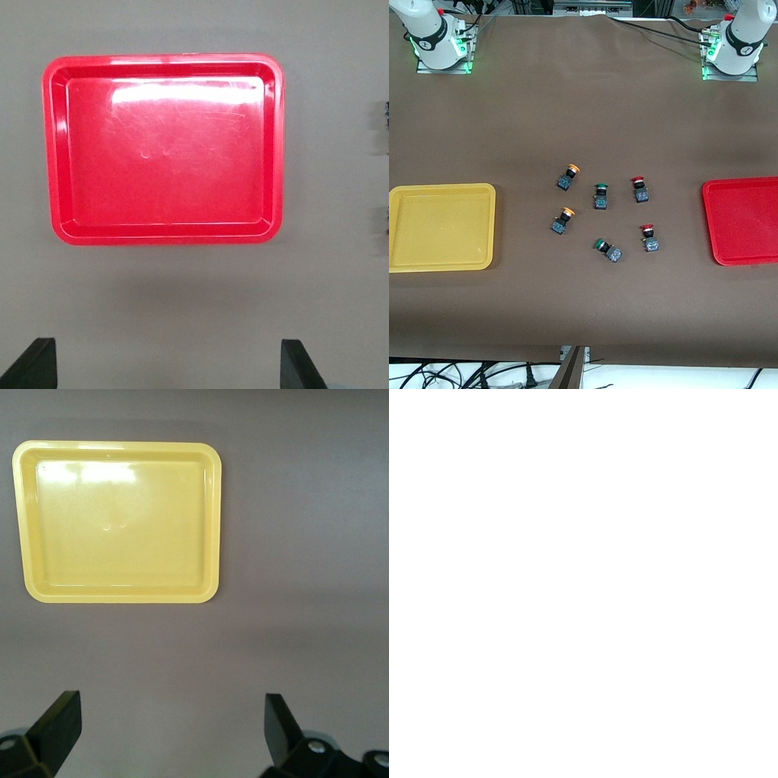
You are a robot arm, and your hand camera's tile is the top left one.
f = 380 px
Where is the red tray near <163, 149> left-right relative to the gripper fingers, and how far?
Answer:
left 35 mm
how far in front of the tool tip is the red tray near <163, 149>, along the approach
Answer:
413 mm
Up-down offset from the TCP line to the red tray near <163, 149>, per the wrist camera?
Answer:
up 106 mm
